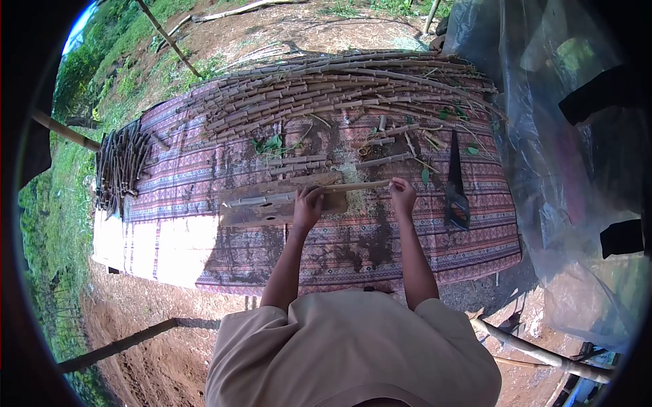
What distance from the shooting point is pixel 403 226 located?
0.507 metres

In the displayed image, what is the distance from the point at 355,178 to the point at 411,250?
0.288 metres

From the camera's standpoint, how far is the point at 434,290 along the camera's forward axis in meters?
0.394

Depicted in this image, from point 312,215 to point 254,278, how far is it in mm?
295

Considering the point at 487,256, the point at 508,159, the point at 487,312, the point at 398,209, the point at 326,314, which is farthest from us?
the point at 487,312

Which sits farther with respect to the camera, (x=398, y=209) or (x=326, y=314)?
(x=398, y=209)

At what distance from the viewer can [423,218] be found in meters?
0.638

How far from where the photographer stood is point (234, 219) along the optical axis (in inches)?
23.94

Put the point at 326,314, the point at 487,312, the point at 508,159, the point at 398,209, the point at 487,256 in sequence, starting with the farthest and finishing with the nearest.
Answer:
the point at 487,312, the point at 508,159, the point at 487,256, the point at 398,209, the point at 326,314

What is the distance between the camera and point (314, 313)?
33.2 cm

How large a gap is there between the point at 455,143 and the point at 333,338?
2.435ft

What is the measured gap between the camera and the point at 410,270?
442 millimetres

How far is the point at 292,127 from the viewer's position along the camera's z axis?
0.672m

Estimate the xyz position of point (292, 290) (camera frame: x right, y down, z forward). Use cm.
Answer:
(-10.2, 18.4, 43.3)

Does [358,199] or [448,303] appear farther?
[448,303]

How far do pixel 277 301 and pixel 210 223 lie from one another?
42.6cm

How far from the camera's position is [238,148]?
2.181 feet

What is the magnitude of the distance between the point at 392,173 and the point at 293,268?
1.382 feet

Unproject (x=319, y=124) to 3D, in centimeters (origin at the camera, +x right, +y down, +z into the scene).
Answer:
(-6.2, -28.6, 67.4)

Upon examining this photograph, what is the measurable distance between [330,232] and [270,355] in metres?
0.445

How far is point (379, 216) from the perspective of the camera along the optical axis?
639mm

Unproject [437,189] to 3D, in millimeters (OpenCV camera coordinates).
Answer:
(335, -65, 648)
